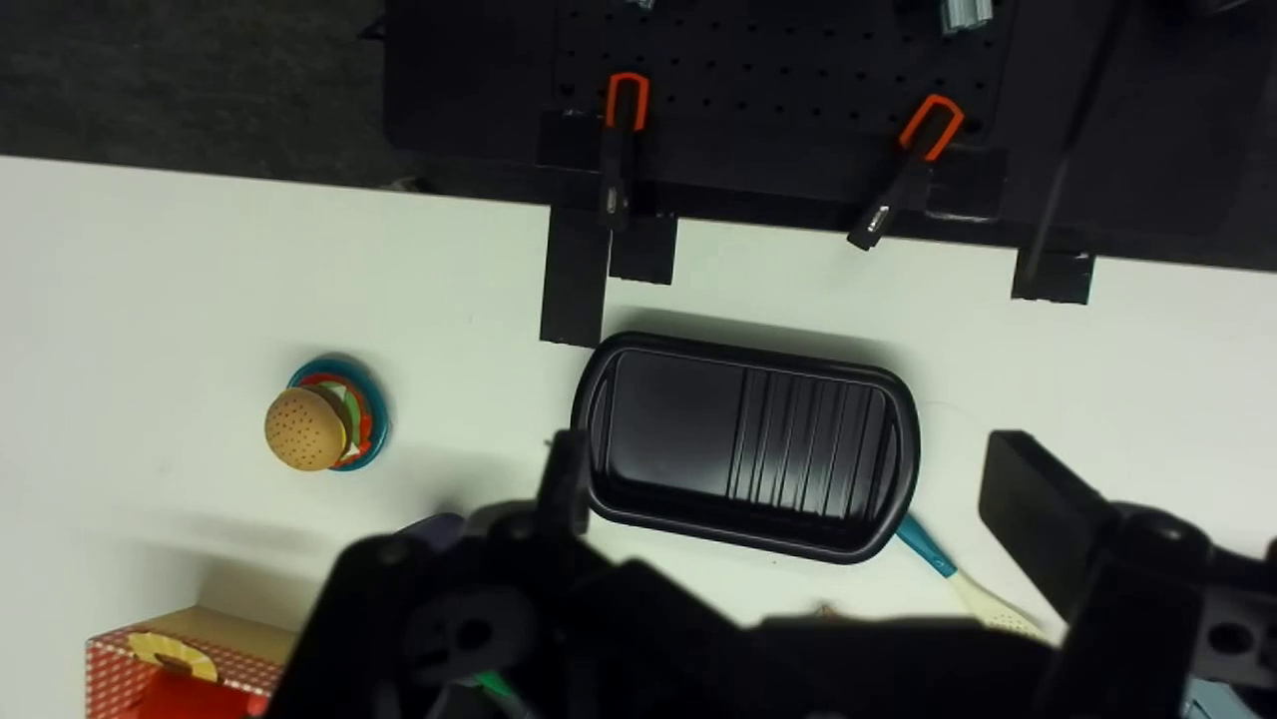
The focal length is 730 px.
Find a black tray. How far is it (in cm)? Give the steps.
Pixel: (755, 442)
Opposite edges: (573, 422), (916, 474)
Apparent size = sqrt((916 - 573)**2 + (474 - 422)**2) = 347 px
True size ~ 25.8 cm
Depth = focal length * true size / apparent size = 730 * 25.8 / 347 = 54.3 cm
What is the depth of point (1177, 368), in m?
0.509
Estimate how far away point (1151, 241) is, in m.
0.497
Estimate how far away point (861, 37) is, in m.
0.497
